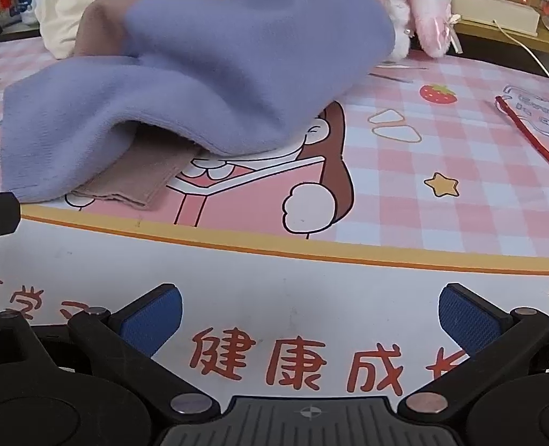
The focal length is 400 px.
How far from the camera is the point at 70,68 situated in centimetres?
27.8

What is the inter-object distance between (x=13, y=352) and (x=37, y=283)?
15.8 centimetres

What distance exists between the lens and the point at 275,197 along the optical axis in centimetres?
25.4

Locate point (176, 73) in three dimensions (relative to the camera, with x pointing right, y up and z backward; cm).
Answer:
(-7.4, 10.9, -27.6)

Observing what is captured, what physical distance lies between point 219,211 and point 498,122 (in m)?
0.261

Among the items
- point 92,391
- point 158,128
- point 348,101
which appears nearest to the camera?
point 92,391

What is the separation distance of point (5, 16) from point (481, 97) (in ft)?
2.776

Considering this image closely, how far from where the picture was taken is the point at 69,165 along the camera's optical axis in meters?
0.253

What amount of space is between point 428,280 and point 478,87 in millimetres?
264

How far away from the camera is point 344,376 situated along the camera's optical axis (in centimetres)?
17.2

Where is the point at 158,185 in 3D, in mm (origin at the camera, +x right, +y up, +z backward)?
(-76, 23, -253)

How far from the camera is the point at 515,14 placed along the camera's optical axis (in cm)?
38.5

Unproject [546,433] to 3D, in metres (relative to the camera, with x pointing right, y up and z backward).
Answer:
(0.039, -0.032, -0.043)

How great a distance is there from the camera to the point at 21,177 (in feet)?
0.822

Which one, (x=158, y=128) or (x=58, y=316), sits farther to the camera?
(x=158, y=128)

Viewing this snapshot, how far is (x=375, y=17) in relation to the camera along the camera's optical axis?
31.5cm

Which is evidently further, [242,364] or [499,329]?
[242,364]

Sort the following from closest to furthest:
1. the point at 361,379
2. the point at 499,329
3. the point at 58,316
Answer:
the point at 499,329
the point at 361,379
the point at 58,316

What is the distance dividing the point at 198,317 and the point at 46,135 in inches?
7.14

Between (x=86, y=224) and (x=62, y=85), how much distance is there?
0.118 meters

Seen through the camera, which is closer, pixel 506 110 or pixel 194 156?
pixel 194 156

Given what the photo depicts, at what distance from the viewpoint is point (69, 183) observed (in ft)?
0.831

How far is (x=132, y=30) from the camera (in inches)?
11.65
